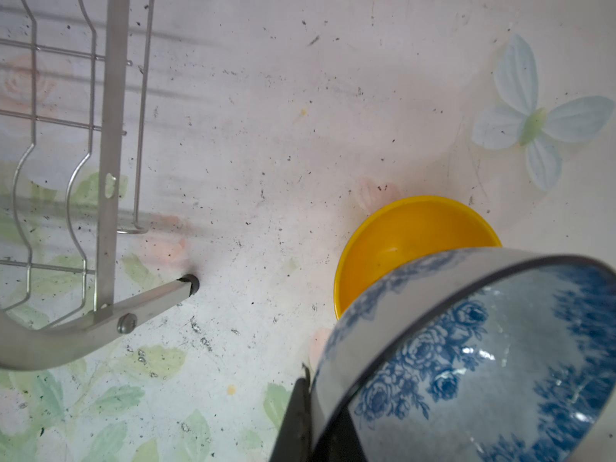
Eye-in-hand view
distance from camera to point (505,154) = 211 mm
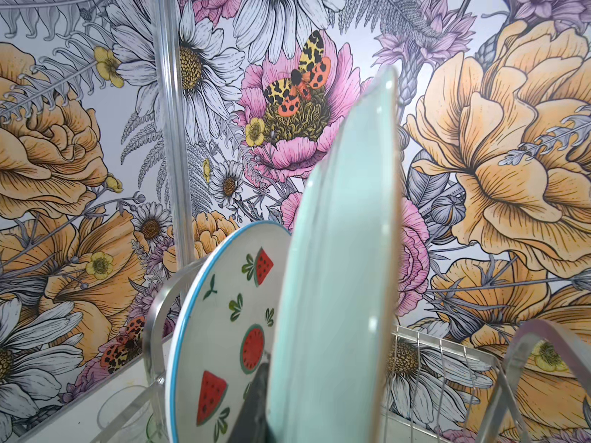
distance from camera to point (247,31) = 553 mm
